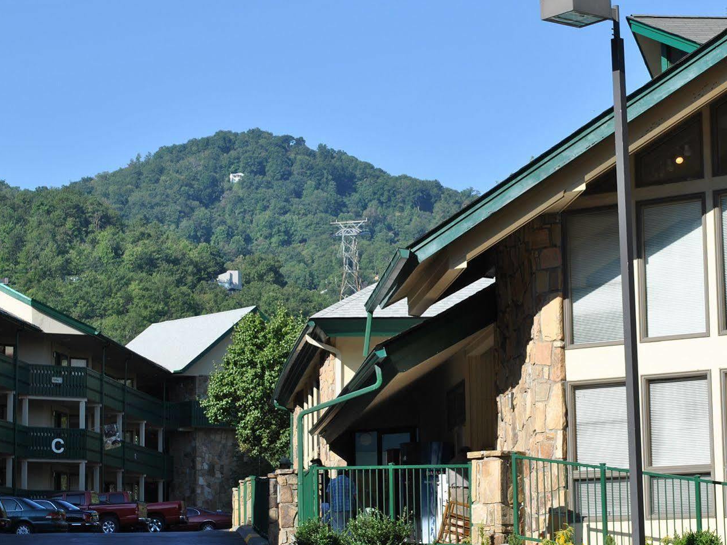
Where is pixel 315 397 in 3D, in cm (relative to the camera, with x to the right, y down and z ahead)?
(-116, 304, 3468)

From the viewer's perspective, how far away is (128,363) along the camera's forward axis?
2921 inches

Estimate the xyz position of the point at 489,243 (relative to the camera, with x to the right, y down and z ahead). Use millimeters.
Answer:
(1577, -360, 17640)

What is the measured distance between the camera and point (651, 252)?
57.0 ft

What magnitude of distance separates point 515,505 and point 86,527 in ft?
110

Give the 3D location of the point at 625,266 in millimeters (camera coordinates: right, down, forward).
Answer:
(2731, -61, 14611)

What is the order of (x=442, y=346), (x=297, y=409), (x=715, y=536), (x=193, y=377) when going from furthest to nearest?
1. (x=193, y=377)
2. (x=297, y=409)
3. (x=442, y=346)
4. (x=715, y=536)

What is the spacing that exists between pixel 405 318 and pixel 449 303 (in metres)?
0.89

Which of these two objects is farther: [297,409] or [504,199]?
[297,409]

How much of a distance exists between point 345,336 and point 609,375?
35.2 feet

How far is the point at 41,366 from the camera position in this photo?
209 feet

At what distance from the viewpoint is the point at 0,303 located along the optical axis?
6451 cm

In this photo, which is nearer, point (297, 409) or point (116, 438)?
point (297, 409)

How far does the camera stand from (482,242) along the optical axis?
58.0 ft

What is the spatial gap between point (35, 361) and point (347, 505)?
4779cm

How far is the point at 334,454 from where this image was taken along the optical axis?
30788 mm

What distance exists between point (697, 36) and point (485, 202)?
5970mm

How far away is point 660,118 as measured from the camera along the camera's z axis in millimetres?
16459

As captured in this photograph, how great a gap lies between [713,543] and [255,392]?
55.0m

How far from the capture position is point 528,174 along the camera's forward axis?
55.8 feet

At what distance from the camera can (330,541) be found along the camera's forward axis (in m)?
18.2

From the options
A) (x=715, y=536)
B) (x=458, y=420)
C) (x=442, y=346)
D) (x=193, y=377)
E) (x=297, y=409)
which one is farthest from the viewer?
(x=193, y=377)

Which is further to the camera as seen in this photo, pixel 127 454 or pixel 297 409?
pixel 127 454
